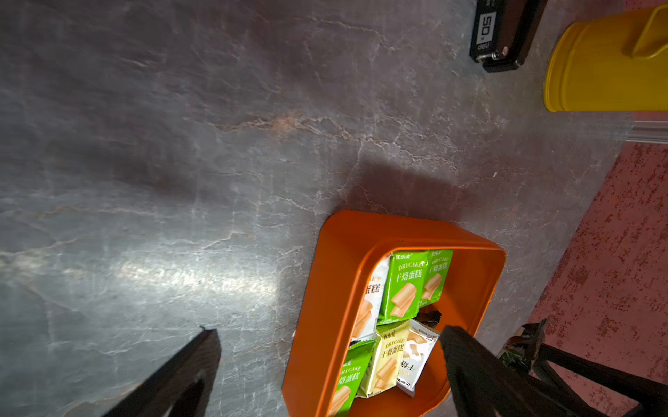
Seen from the wrist camera, the yellow pen bucket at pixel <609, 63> sits off the gripper axis vertically, at 4.0 inches up.
To line the gripper up with the orange storage box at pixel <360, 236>, it needs to move 0.8 inches right.
In the pointing direction, the distance still to close between the jaws and the green packet at pixel <358, 357> is 2.6 inches.
